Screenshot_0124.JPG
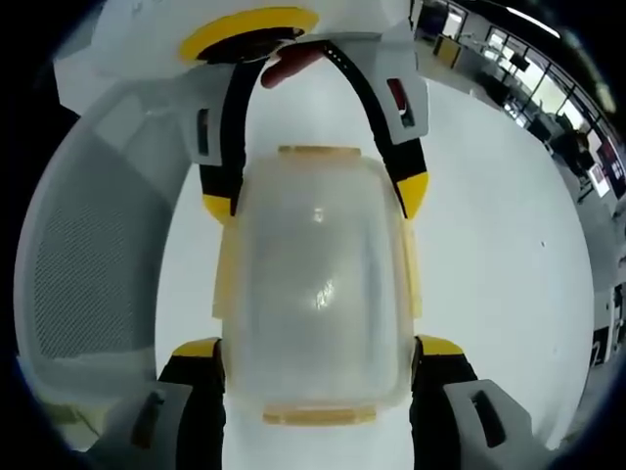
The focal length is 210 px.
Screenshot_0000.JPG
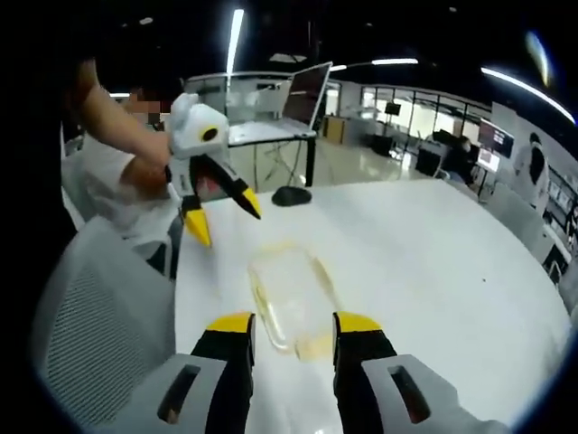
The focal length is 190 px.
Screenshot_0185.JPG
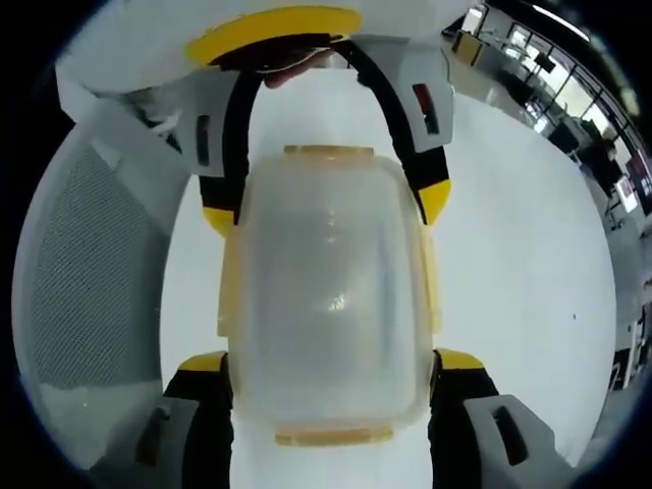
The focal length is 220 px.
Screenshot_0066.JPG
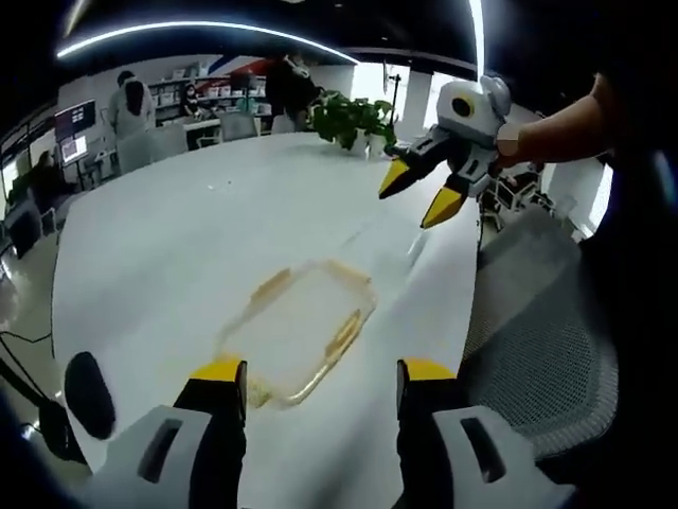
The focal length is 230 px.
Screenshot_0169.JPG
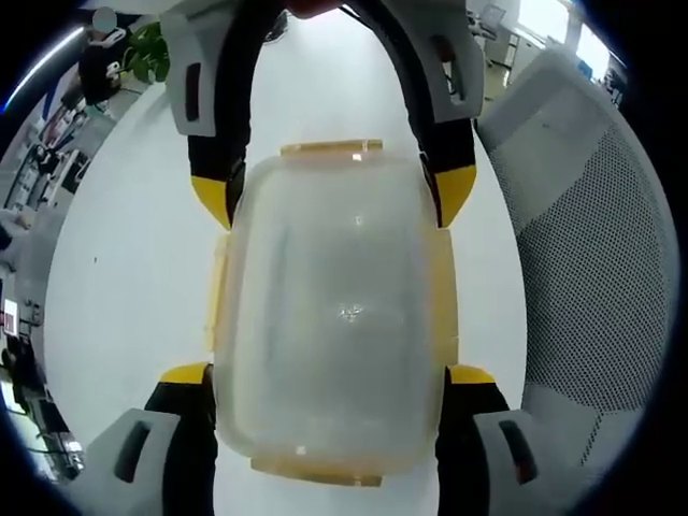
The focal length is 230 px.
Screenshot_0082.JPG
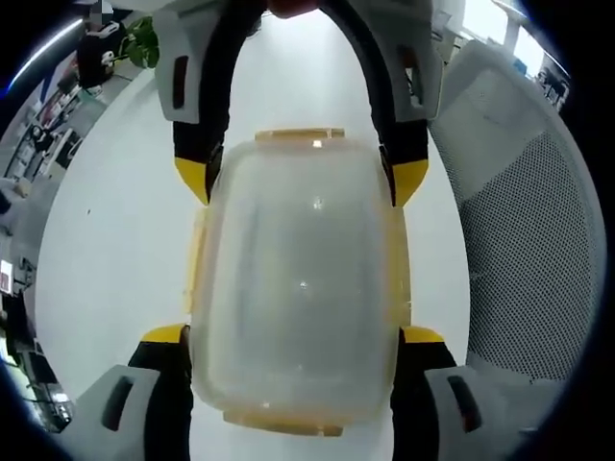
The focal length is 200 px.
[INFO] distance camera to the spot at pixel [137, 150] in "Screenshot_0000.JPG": 216 millimetres
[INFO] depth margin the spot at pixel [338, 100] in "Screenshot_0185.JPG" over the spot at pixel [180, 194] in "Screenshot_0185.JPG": 55 millimetres
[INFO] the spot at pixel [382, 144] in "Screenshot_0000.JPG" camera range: 4005 millimetres
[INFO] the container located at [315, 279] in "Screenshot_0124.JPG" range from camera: 168 millimetres
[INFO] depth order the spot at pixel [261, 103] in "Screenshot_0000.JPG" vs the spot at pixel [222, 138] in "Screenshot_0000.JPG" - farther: the spot at pixel [261, 103] in "Screenshot_0000.JPG"
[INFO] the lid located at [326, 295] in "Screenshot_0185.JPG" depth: 166 millimetres
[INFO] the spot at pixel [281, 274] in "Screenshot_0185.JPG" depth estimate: 168 millimetres
